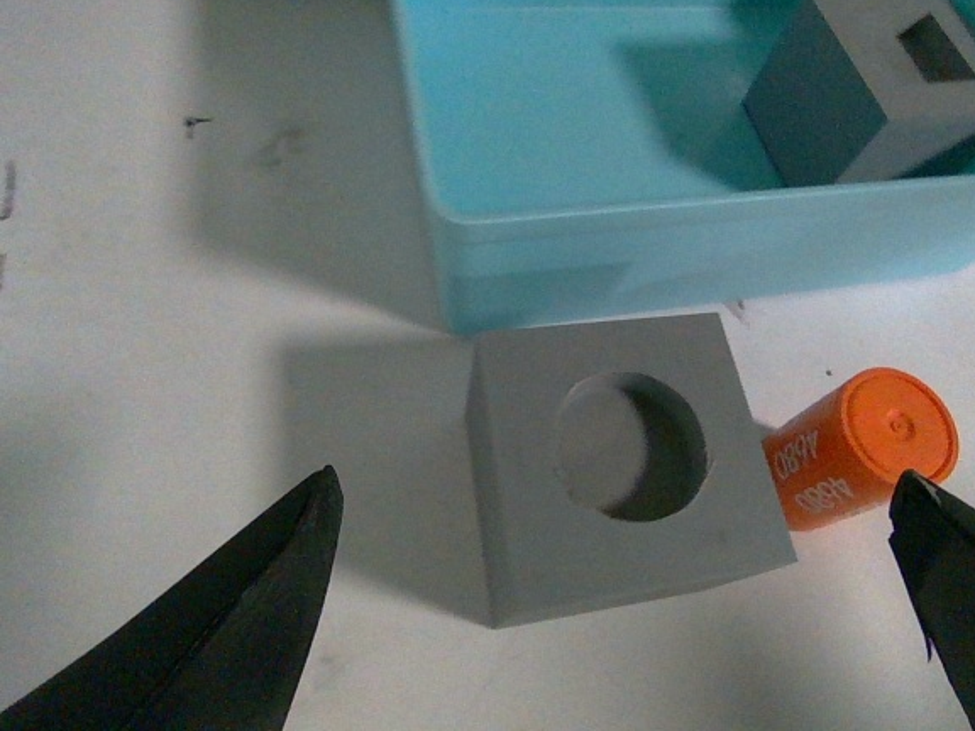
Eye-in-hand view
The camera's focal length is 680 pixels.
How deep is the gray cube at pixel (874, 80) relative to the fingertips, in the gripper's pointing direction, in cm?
25.4 cm ahead.
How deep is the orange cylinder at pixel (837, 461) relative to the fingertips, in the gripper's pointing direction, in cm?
10.4 cm ahead.
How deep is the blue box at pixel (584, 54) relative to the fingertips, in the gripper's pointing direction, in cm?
36.1 cm ahead.
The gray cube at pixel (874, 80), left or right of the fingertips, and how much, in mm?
147 mm right, more or less.
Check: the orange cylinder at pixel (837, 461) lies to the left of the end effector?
no
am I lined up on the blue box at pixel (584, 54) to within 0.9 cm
no
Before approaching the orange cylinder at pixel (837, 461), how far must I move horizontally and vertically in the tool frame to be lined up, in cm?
The gripper should go 9.5 cm right and 8.7 cm down.
